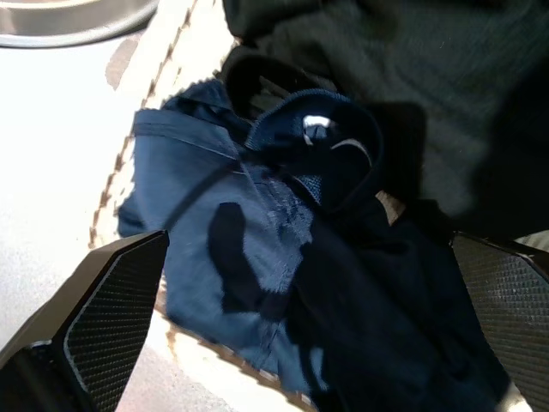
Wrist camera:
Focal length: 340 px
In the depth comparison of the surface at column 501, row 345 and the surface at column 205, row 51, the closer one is the surface at column 501, row 345.
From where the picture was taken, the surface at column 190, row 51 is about 19.8 cm away.
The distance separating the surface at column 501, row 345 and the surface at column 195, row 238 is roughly 12.2 cm.
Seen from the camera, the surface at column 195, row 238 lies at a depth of 15.8 cm.
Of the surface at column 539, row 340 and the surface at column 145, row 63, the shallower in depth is the surface at column 539, row 340.
